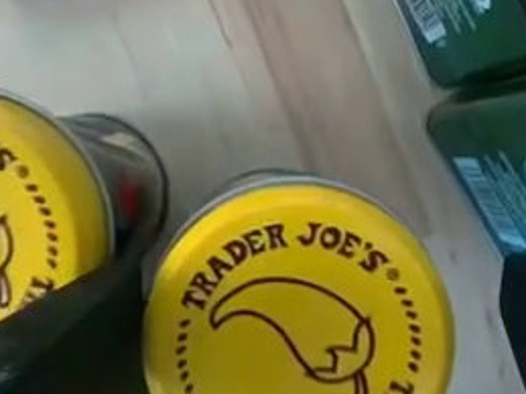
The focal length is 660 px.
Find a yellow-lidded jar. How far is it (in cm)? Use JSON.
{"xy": [295, 330], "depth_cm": 10.2}
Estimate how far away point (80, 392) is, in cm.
7.9
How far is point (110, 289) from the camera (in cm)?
9.0
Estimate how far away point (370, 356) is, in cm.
10.0
